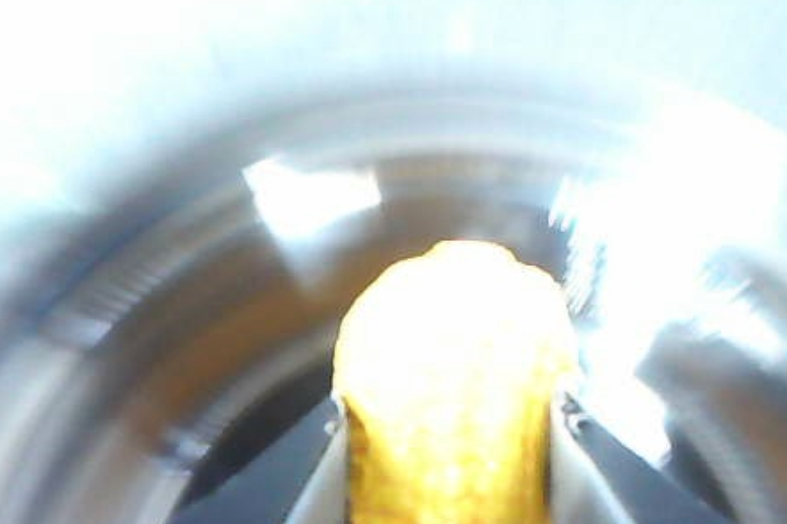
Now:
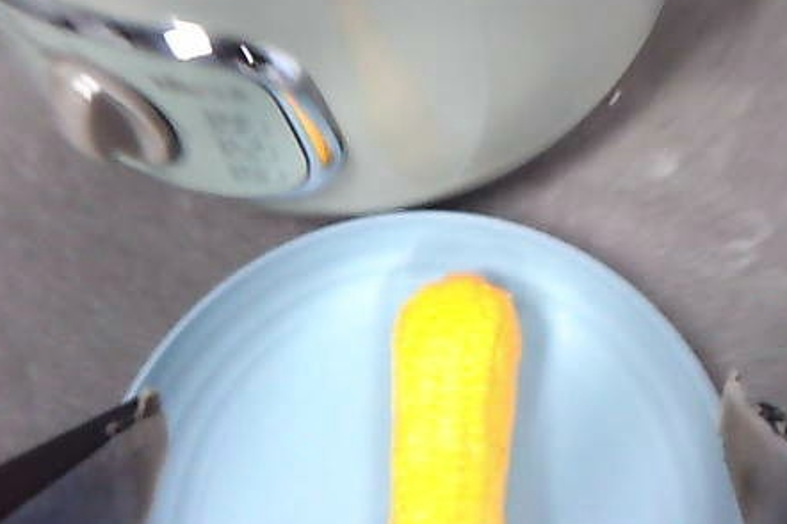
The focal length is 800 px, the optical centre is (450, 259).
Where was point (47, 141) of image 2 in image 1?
out of view
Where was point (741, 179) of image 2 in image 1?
out of view
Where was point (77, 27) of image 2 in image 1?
out of view
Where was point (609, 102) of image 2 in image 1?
out of view
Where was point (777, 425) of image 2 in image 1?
on the gripper
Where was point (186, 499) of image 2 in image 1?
out of view
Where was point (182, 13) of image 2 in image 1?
out of view
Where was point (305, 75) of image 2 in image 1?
out of view
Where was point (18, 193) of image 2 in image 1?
out of view
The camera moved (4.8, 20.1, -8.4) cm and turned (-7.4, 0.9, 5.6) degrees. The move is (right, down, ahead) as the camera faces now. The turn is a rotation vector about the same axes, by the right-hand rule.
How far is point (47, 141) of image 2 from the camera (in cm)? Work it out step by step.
Same point in image 1: out of view, so can't triangulate
Depth by eye ≈ 33.6 cm
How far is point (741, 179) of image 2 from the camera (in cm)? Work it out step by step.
Same point in image 1: out of view, so can't triangulate
Depth by eye ≈ 30.3 cm
